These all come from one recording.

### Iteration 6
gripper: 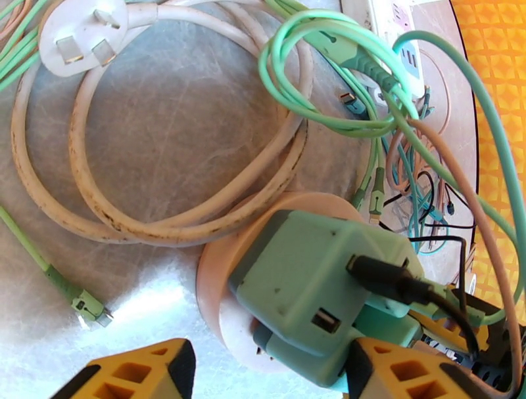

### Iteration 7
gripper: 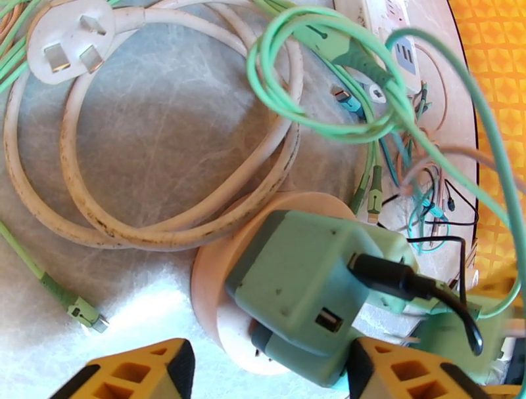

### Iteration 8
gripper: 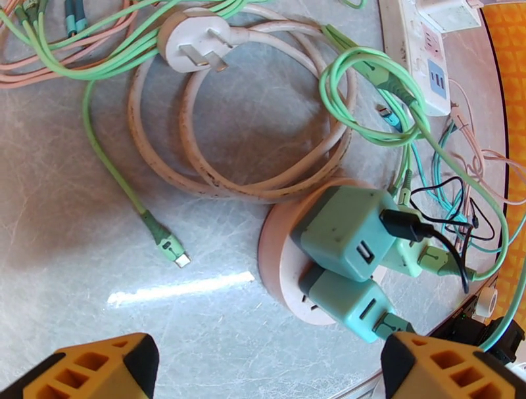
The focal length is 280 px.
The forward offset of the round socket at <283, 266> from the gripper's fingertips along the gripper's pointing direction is 6.3 cm.
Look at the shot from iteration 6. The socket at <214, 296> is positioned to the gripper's left.
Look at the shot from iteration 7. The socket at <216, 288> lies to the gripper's left.
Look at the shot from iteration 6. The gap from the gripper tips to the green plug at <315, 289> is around 3.2 cm.
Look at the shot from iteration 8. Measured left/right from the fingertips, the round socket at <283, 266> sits 0.8 cm right.
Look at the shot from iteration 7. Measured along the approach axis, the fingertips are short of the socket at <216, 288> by 2.2 cm.
